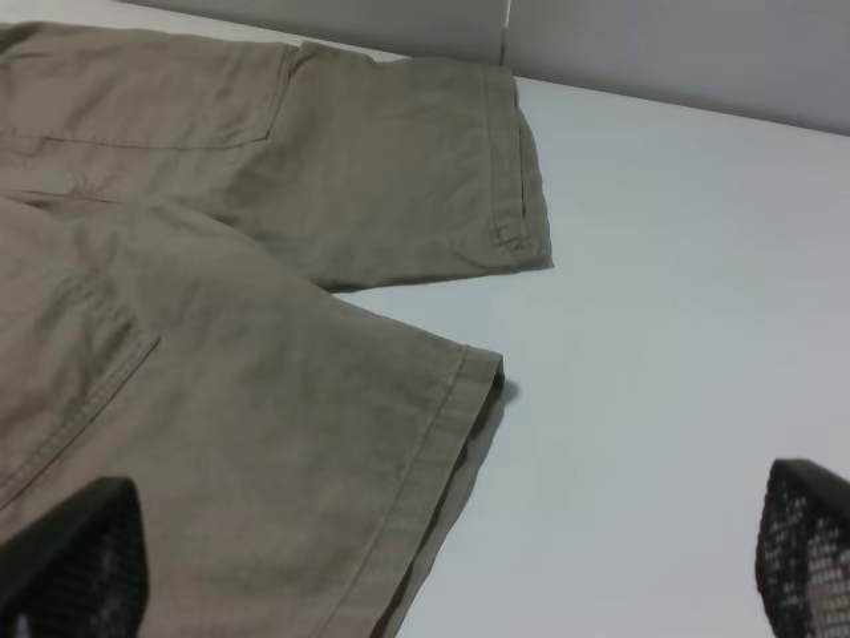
**how far ahead along the gripper direction is the khaki jeans near <241, 400>
(a) 413 mm (b) 281 mm (c) 191 mm (d) 130 mm**
b

**In which direction and by how much should the end effector translate sideways to align with the khaki jeans near <241, 400>?
(a) right by 100 mm (b) left by 100 mm**
b

